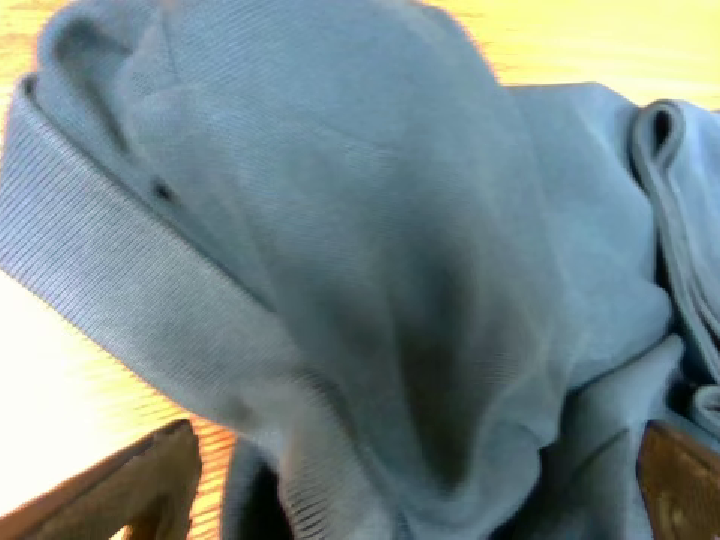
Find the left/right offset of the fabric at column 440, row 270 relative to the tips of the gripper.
right 6 mm

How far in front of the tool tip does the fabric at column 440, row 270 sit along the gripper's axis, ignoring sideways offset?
56 mm

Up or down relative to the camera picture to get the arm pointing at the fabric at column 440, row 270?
up

